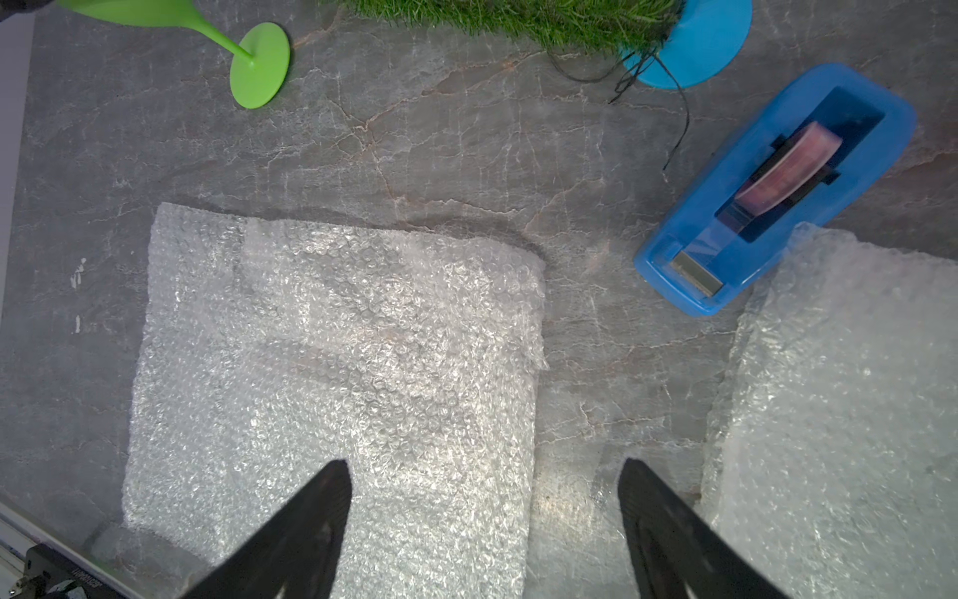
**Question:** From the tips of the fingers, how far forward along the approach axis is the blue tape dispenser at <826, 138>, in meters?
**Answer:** That'd be 0.094 m.

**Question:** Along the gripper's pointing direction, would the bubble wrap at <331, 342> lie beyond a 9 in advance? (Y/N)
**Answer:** N

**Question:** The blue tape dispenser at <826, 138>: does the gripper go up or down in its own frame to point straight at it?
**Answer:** Move up.

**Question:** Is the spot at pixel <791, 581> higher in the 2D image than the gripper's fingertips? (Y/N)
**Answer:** N.

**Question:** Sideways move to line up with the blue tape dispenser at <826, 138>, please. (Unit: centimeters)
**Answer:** Probably 14.6 cm to the right.

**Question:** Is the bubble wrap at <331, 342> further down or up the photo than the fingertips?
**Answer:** In the photo, the bubble wrap at <331, 342> appears further up.

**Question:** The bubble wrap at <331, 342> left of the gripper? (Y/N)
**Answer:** Y

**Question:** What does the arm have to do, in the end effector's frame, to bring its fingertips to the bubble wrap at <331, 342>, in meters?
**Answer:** The gripper should go 0.128 m to the left, 0.073 m down and 0.171 m forward.

